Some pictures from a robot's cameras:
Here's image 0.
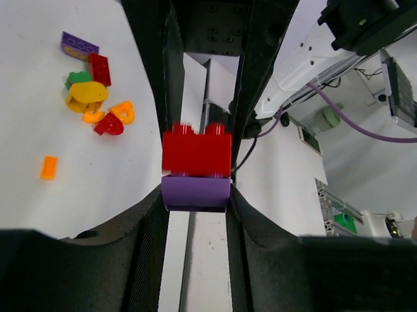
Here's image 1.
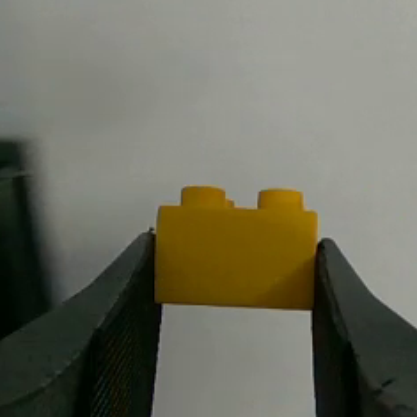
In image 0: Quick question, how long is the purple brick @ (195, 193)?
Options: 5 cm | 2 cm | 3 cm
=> 3 cm
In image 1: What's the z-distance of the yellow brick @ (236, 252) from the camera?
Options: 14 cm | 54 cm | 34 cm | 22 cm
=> 14 cm
